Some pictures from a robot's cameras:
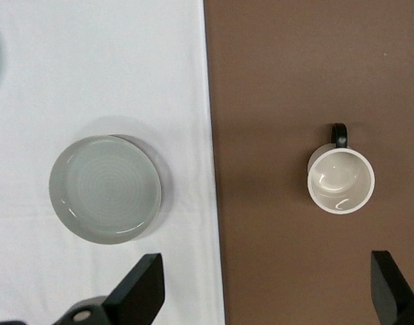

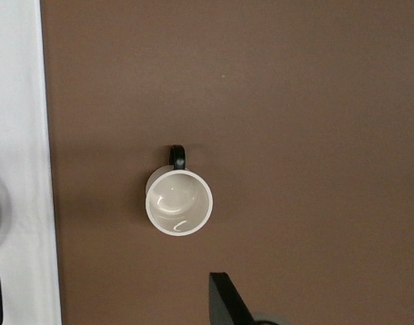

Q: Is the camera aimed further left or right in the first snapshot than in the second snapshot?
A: left
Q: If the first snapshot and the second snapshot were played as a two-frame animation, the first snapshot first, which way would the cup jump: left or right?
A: left
